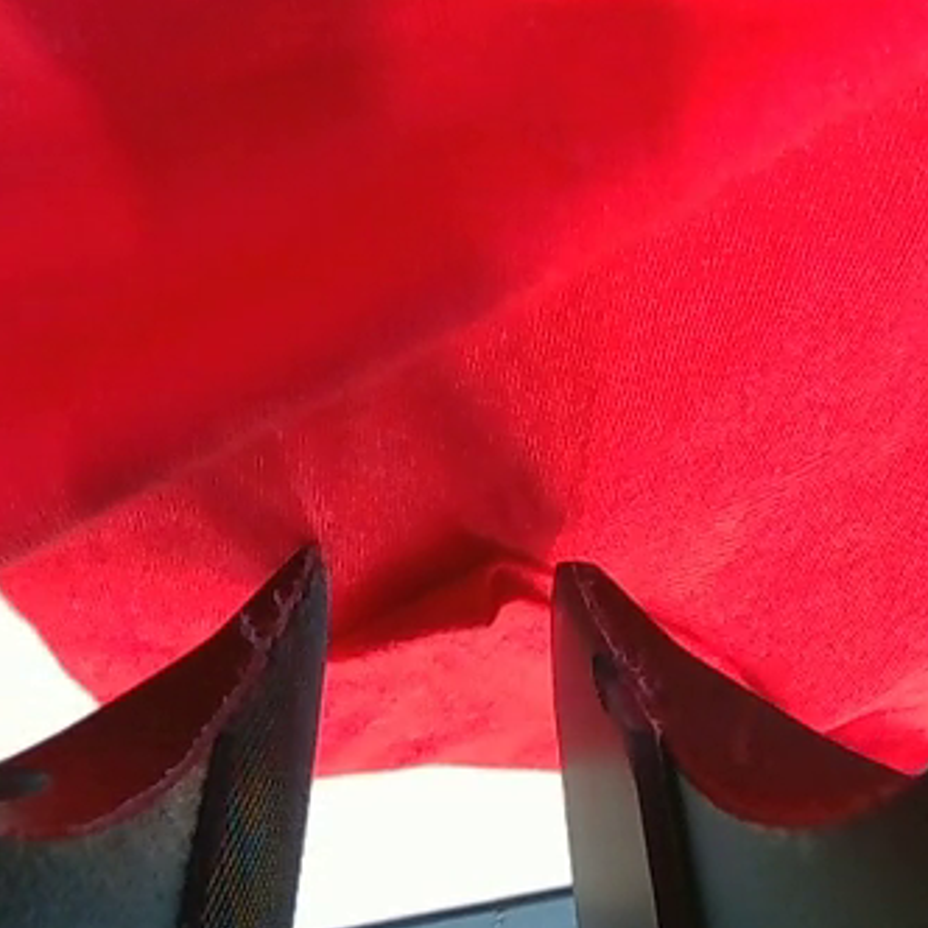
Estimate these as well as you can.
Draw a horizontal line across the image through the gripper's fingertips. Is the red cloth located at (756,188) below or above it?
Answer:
Above.
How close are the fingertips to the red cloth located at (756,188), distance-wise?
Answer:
Around 2.6 inches.
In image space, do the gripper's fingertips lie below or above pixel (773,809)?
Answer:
Above.
